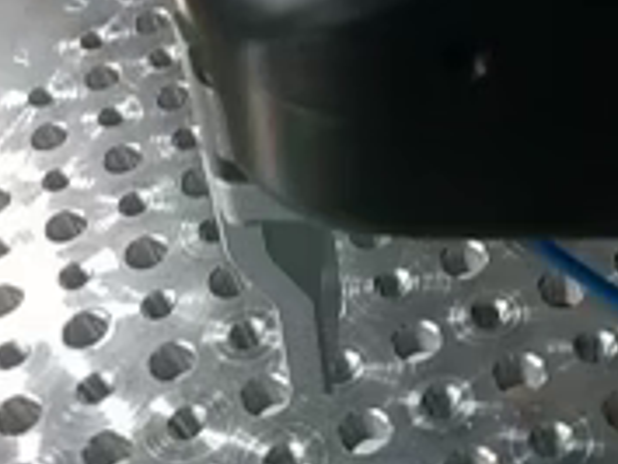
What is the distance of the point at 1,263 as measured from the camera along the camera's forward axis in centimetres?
22.4

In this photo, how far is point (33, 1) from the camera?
0.281m

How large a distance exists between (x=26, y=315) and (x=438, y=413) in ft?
0.279

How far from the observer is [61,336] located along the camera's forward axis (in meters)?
0.208

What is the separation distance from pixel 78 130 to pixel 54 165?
0.035 feet

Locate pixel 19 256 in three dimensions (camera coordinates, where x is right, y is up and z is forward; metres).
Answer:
(-0.058, -0.005, 0.224)

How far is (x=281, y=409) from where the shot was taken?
186 mm

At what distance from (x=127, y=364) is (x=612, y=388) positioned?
0.089 m

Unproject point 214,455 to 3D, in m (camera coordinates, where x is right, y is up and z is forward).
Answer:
(-0.016, -0.038, 0.183)

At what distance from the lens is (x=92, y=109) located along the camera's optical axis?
250 mm

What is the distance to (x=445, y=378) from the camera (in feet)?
0.597

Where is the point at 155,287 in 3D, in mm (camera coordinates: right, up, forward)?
(-30, -11, 211)

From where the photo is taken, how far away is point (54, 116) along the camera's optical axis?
251mm

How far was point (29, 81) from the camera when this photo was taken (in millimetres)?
260

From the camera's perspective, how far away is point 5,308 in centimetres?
21.6
